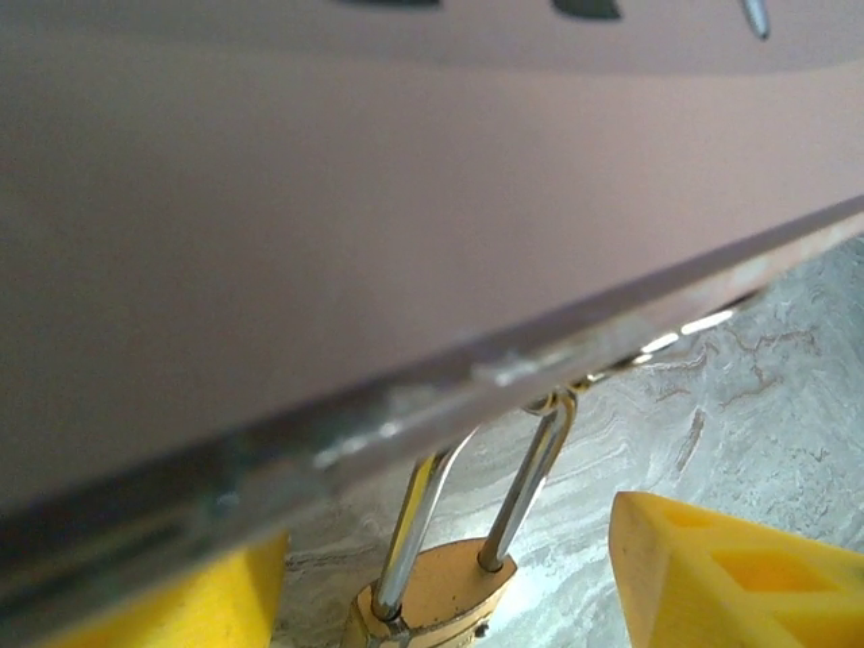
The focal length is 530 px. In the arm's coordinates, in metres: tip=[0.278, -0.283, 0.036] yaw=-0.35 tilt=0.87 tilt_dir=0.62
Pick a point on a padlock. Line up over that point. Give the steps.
Padlock: at (434, 600)
Spot straight below the gripper: (389, 512)
Offset right in the image ≈ -0.003 m
Offset up in the image ≈ -0.012 m
Image right, in the arm's axes = (cos(yaw), sin(yaw)) = (cos(-0.35), sin(-0.35)) = (0.939, -0.343)
Image up, in the arm's axes = (-sin(yaw), cos(yaw)) = (0.343, 0.939)
Move = offset right × image right + offset up × image up = -0.003 × (0.939, -0.343) + (-0.012) × (0.343, 0.939) = (-0.007, -0.010) m
Target = tip + move = (0.278, -0.283) + (-0.007, -0.010) = (0.271, -0.293) m
Distance to move = √((-0.007)² + (-0.010)²) = 0.012 m
Lined up before the move (within 0.02 m)? 0.012 < 0.02, so yes
